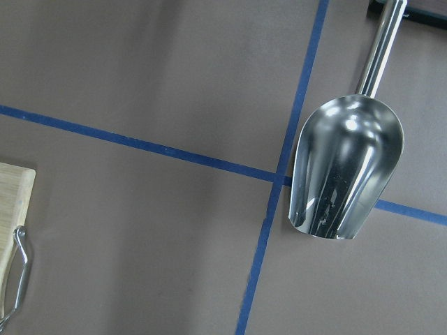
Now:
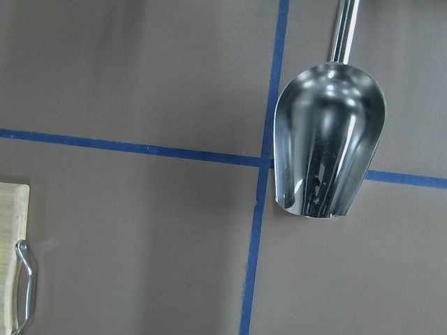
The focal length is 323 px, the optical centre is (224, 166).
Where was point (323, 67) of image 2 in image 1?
[350, 98]
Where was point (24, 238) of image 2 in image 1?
[23, 224]
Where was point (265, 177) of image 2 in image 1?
[277, 193]
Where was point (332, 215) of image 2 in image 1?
[338, 237]
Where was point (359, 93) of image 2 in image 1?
[379, 127]
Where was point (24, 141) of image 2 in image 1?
[37, 124]
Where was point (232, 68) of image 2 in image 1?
[259, 83]
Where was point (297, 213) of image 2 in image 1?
[305, 231]
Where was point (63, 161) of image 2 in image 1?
[76, 151]
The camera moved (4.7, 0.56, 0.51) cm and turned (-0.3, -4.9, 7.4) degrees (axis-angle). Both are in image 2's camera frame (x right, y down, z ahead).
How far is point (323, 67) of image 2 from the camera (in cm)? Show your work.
In image 1: (350, 98)
Lens distortion: small
Corrected for the turn = (350, 98) rotated by (0.3, 4.9, -7.4) degrees = (373, 76)
Parallax in x = 373 - 323 = 50 px
Pixels from centre = 373 - 224 = 149 px
Depth = (focal length * move right - pixels from centre * move ahead) / parallax = (323 * 4.7 - 149 * 0.51) / 50 = (1518.1 - 75.99) / 50 = 1442.11 / 50 = 28.8 cm
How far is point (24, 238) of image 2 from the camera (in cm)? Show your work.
In image 1: (23, 224)
Lens distortion: small
Corrected for the turn = (23, 224) rotated by (0.3, 4.9, -7.4) degrees = (68, 242)
Parallax in x = 68 - 24 = 44 px
Pixels from centre = 68 - 224 = -156 px
Depth = (focal length * move right - pixels from centre * move ahead) / parallax = (323 * 4.7 - (-156) * 0.51) / 44 = (1518.1 - (-79.56)) / 44 = 1597.66 / 44 = 36.3 cm
